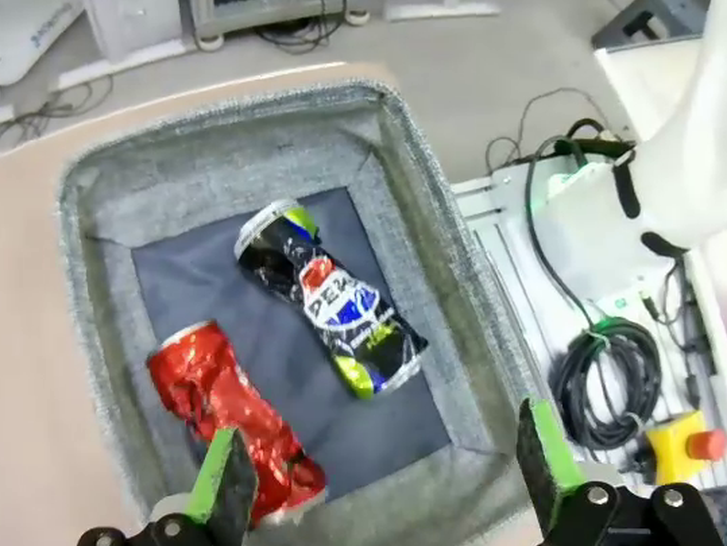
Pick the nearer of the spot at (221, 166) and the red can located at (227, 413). The red can located at (227, 413).
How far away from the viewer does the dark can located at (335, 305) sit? 28.5 cm.
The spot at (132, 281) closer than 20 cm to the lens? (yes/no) No.
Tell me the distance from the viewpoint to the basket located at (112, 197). 29.6 cm.
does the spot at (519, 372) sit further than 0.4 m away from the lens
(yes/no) No.
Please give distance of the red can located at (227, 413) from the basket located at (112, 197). 16.4 cm.
